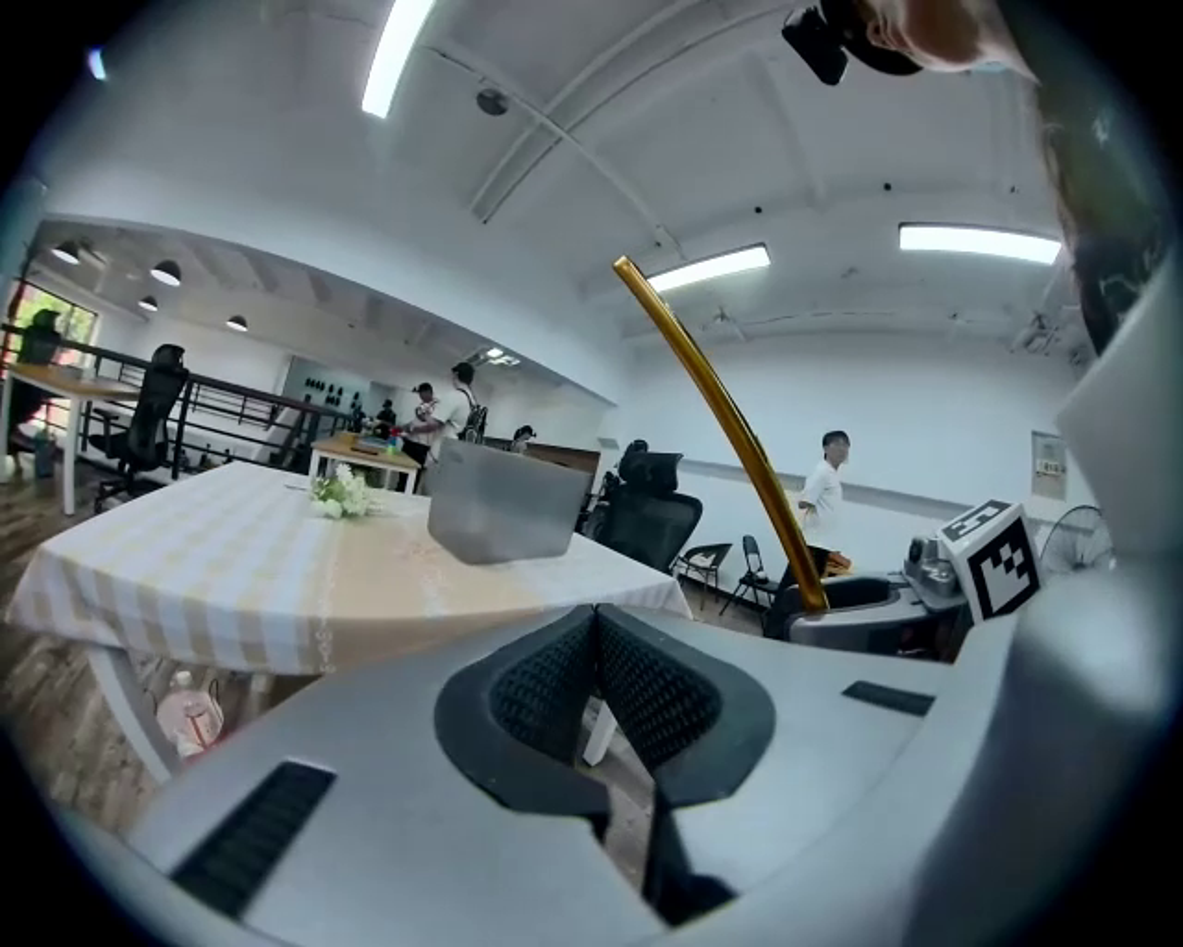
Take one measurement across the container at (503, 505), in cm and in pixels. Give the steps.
Physical size: about 42.5 cm
Edge pixels: (428, 489), (573, 531)
Size in the image = sqrt((573 - 428)^2 + (531 - 489)^2) = 151 px
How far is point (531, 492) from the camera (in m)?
0.673
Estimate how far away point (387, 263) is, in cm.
213.1
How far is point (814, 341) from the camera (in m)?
2.813
